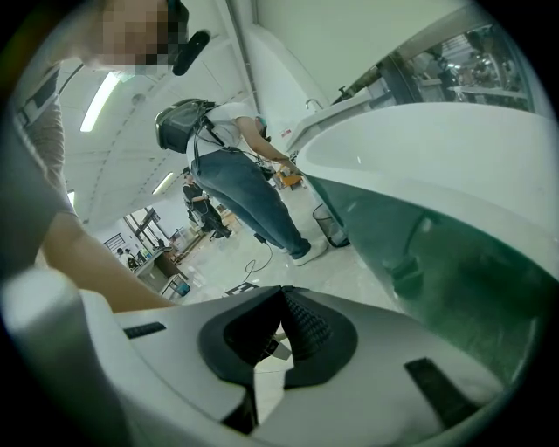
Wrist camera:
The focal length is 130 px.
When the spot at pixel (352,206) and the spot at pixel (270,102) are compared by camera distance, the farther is the spot at pixel (270,102).
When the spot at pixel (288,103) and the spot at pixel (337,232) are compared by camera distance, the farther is the spot at pixel (288,103).
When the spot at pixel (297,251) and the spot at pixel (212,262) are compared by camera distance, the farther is the spot at pixel (212,262).
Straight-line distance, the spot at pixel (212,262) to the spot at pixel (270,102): 316 centimetres.
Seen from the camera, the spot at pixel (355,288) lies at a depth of 57 centimetres.
